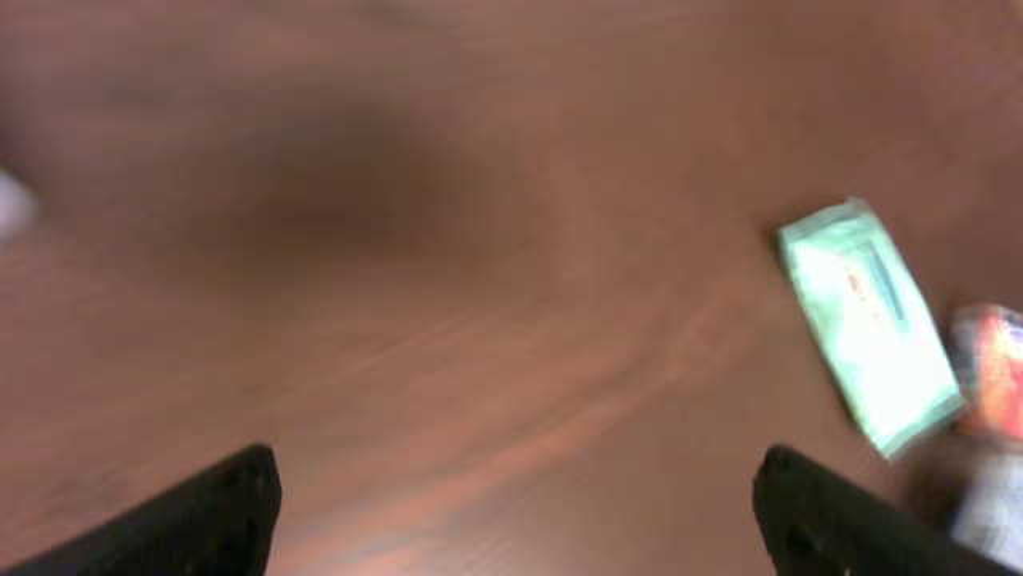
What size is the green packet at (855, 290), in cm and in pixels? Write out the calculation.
Physical size ≈ 14.4 cm
Edge pixels: (818, 213), (924, 430)
Size in pixels = √((924 − 818)² + (430 − 213)²) = 242 px
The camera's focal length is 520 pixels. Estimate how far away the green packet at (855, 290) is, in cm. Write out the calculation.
Distance from the camera = focal length × physical size ÷ size in pixels = 520 × 14.4 ÷ 242 = 30.9 cm
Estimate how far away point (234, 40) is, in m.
0.260
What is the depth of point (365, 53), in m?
0.278
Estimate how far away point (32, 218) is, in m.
0.218
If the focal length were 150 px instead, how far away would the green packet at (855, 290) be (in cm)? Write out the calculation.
Distance from the camera = focal length × physical size ÷ size in pixels = 150 × 14.4 ÷ 242 = 8.9 cm
